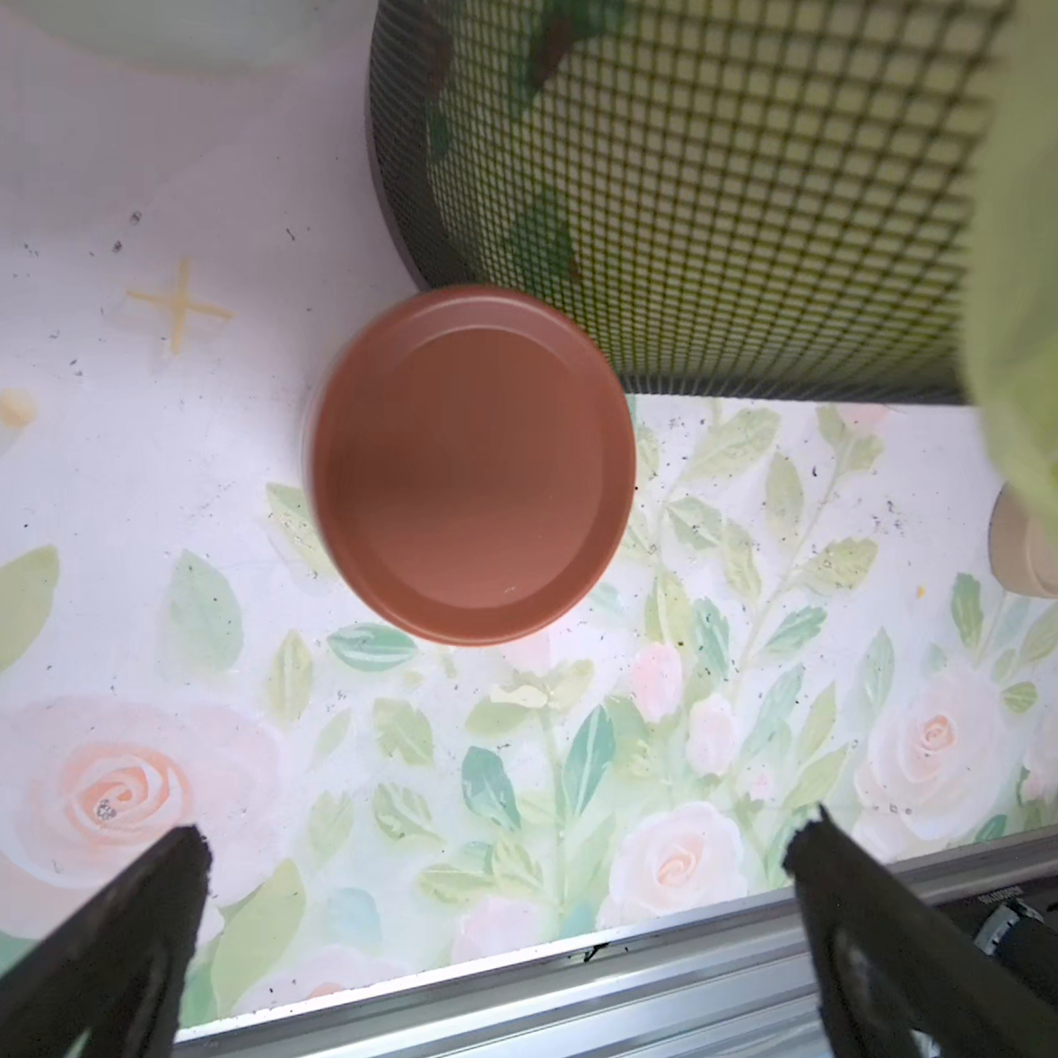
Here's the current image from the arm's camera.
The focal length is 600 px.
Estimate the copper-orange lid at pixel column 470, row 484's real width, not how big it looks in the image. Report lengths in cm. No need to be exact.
8
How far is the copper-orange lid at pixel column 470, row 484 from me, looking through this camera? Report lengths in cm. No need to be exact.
14
